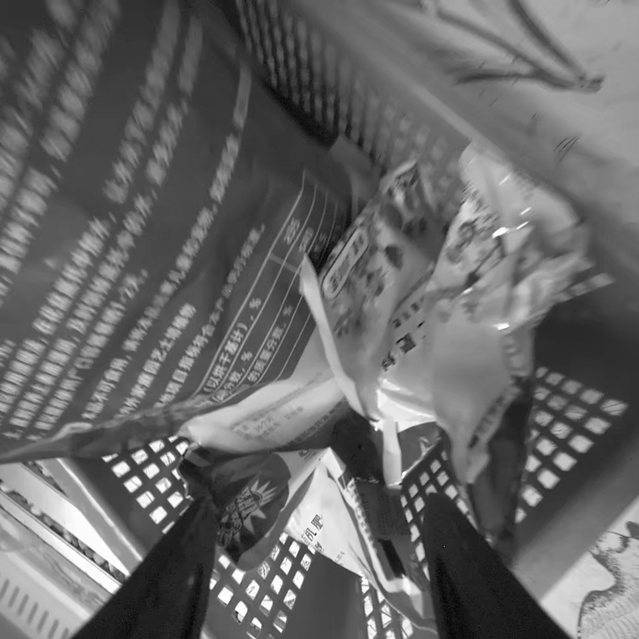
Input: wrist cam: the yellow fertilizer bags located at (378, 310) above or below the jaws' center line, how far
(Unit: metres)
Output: up: 0.013 m
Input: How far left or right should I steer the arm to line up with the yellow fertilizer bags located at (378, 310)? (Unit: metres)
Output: right: 0.025 m
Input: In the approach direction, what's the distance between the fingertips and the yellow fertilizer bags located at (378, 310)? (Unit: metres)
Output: roughly 0.091 m
